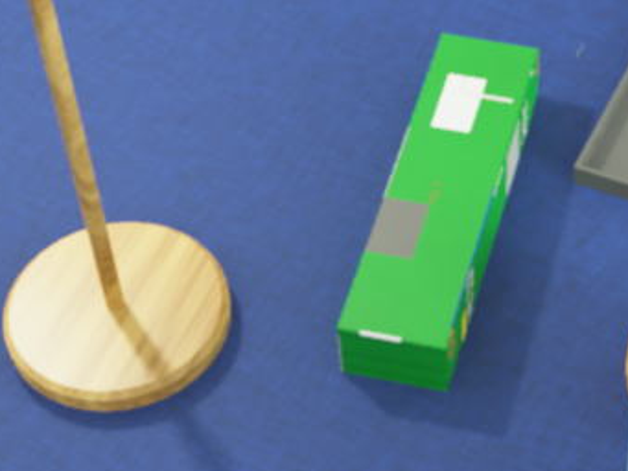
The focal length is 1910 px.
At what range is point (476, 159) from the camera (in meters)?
0.88

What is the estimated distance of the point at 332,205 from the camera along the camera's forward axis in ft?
2.99

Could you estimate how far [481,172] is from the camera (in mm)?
873

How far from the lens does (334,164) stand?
0.93 m

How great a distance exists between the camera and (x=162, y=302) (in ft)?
2.83

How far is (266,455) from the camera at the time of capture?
0.82 meters
